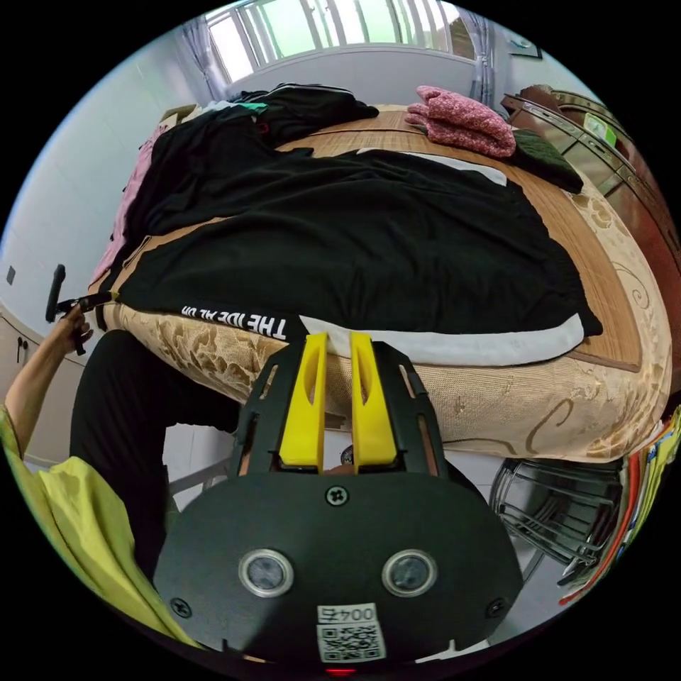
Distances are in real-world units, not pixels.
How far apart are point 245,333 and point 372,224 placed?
22.8 cm

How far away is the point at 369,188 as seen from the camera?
0.24 m

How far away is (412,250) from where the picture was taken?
0.22 m

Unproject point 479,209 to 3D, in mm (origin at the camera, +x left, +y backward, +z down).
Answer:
(-207, -214, -204)

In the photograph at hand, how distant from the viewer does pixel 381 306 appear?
0.693 ft

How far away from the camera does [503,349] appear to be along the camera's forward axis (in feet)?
0.54

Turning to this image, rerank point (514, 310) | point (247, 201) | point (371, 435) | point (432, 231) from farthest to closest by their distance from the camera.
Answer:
point (247, 201) > point (432, 231) > point (514, 310) > point (371, 435)

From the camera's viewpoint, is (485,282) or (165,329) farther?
(165,329)

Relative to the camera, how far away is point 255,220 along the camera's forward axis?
29.2 centimetres

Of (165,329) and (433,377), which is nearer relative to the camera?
(433,377)

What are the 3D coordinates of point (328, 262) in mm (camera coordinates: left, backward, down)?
(19, -240, -106)

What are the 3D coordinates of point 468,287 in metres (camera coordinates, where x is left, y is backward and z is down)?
(-0.141, -0.189, -0.064)

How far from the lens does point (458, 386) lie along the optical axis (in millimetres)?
178

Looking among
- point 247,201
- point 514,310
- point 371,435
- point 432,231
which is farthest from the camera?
point 247,201

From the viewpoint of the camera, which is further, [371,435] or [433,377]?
[433,377]

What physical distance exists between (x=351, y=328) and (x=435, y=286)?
0.349 ft

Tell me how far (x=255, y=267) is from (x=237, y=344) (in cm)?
11.6

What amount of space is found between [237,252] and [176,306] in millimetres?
143

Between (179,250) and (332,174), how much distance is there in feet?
1.20

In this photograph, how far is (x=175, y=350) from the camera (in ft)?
0.92

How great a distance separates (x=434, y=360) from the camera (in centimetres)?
18.3

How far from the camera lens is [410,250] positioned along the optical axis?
221 millimetres

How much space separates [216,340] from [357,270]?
0.21 metres
